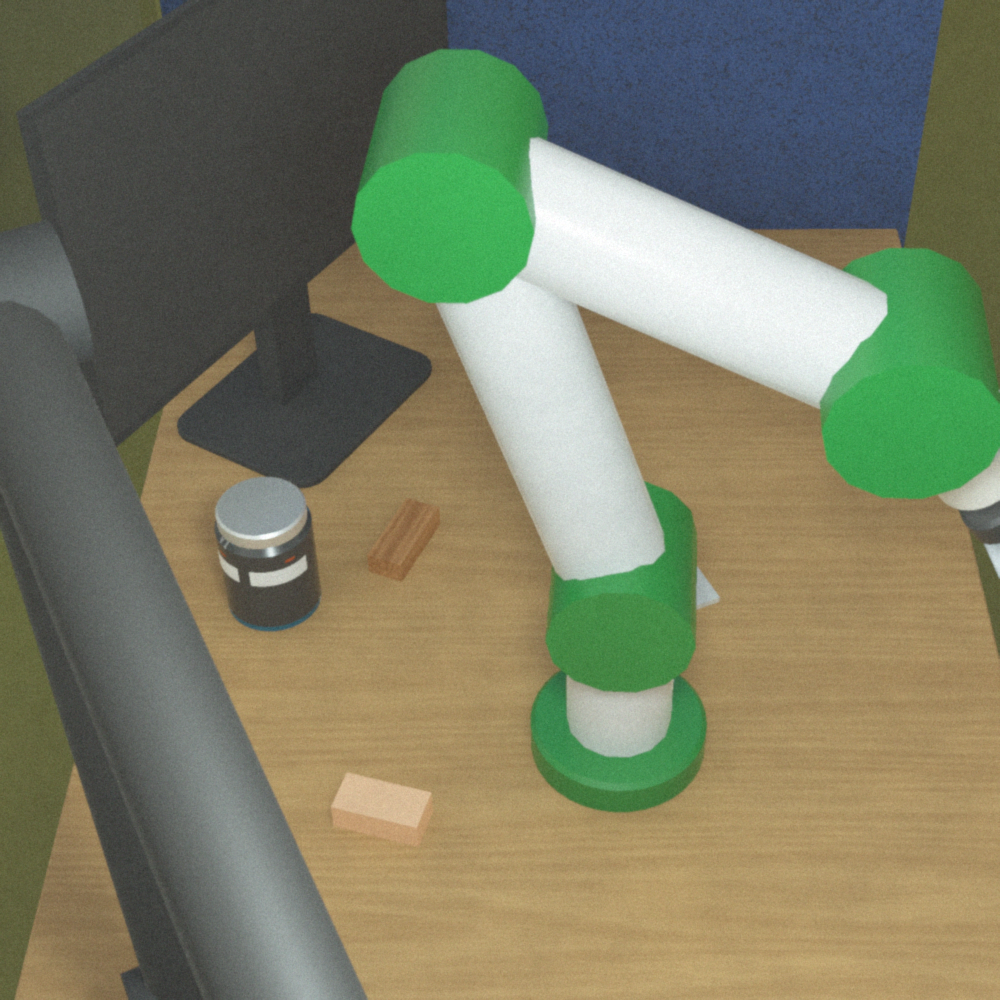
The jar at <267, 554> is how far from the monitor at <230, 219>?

~0.29 metres

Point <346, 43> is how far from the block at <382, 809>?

~0.67 metres

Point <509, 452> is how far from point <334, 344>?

~0.64 metres

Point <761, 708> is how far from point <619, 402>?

~0.40 metres

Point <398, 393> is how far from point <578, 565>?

~0.54 metres

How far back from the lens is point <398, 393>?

~1.71 metres

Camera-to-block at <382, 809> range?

~1.33 metres

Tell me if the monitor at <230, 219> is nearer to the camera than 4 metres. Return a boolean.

true

